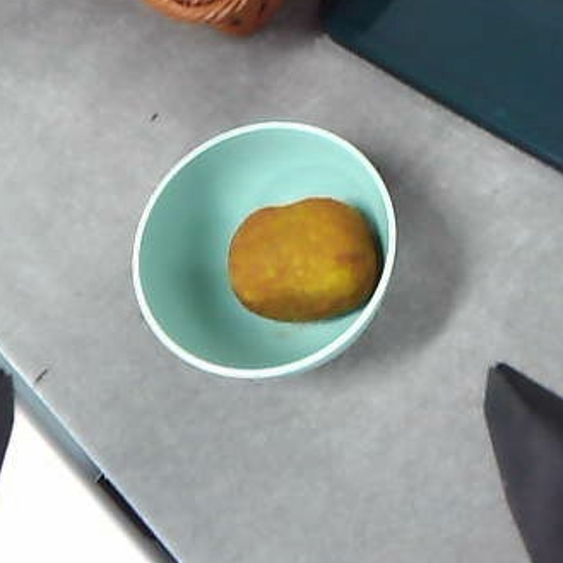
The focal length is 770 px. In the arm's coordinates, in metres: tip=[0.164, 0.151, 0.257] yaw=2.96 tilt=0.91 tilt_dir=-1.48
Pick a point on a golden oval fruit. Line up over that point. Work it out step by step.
Golden oval fruit: at (305, 255)
Spot straight below the gripper: (430, 540)
Offset right in the image ≈ -0.037 m
Offset up in the image ≈ 0.111 m
Image right, in the arm's axes = (cos(yaw), sin(yaw)) = (cos(2.96), sin(2.96)) = (-0.984, 0.181)
Image up, in the arm's axes = (-sin(yaw), cos(yaw)) = (-0.181, -0.984)
Move = offset right * image right + offset up * image up = -0.037 * (-0.984, 0.181) + 0.111 * (-0.181, -0.984) = (0.016, -0.116) m
Target = tip + move = (0.164, 0.151) + (0.016, -0.116) = (0.180, 0.035) m
Length of the move = sqrt(0.016^2 + (-0.116)^2) = 0.117 m
Lined up before moving (within 0.02 m)? 0.117 >= 0.02, so no
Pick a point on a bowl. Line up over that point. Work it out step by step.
Bowl: at (202, 259)
Spot straight below the gripper: (430, 540)
Offset right in the image ≈ -0.096 m
Offset up in the image ≈ 0.129 m
Image right, in the arm's axes = (cos(yaw), sin(yaw)) = (cos(2.96), sin(2.96)) = (-0.984, 0.181)
Image up, in the arm's axes = (-sin(yaw), cos(yaw)) = (-0.181, -0.984)
Move = offset right * image right + offset up * image up = -0.096 * (-0.984, 0.181) + 0.129 * (-0.181, -0.984) = (0.071, -0.144) m
Target = tip + move = (0.164, 0.151) + (0.071, -0.144) = (0.235, 0.007) m
Length of the move = sqrt(0.071^2 + (-0.144)^2) = 0.161 m
Lined up before moving (within 0.02 m)? 0.161 >= 0.02, so no
